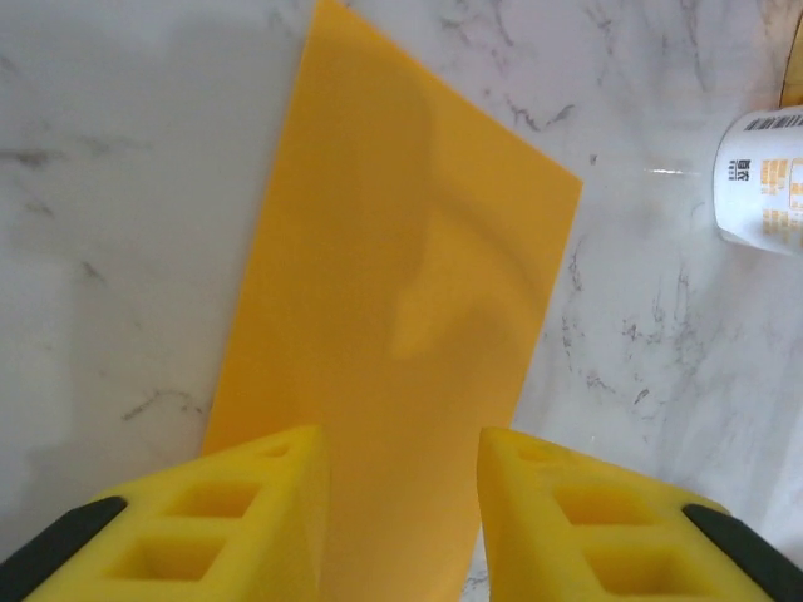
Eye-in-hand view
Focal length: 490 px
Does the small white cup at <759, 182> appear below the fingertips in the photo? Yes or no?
No.
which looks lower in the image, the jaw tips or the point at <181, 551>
The point at <181, 551>.
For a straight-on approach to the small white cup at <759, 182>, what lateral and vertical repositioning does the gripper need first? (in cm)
15.2 cm right and 1.3 cm up.
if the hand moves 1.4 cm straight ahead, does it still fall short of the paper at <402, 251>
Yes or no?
Yes.
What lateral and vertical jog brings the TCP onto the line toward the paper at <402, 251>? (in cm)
0.1 cm left and 2.9 cm up.
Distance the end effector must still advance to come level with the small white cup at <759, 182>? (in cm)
~14.2 cm.
